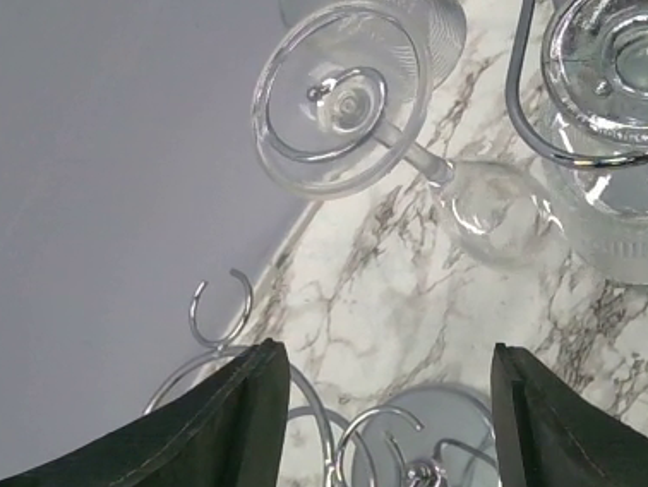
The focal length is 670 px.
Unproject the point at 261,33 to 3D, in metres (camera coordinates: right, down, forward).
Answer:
(-0.051, -0.178, 0.591)

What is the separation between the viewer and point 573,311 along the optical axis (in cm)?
49.2

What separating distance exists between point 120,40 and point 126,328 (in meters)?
0.267

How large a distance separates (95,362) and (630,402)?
47.7 centimetres

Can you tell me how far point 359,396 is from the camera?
589 millimetres

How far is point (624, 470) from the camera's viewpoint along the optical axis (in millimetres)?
75

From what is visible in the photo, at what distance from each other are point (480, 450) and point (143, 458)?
0.442m

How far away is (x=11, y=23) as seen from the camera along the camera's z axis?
0.483m

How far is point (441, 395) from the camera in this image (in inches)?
20.46

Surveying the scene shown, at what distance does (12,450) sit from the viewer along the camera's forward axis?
0.651 meters

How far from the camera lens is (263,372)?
5.21 inches

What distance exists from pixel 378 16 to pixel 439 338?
372mm

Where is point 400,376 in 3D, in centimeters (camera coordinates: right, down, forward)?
(6.6, 11.4, 57.0)

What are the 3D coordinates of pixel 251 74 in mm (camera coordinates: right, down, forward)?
(-61, -146, 605)

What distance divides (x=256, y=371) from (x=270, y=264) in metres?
0.584

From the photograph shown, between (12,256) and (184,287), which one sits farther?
(184,287)

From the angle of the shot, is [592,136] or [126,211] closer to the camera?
[592,136]

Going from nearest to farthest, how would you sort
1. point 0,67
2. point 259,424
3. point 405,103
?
point 259,424
point 405,103
point 0,67

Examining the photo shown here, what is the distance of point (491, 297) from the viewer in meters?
0.539

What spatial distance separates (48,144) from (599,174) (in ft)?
1.512

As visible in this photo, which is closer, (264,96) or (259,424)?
(259,424)

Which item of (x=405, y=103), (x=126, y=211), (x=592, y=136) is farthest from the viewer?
(x=126, y=211)

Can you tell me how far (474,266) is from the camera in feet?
1.824
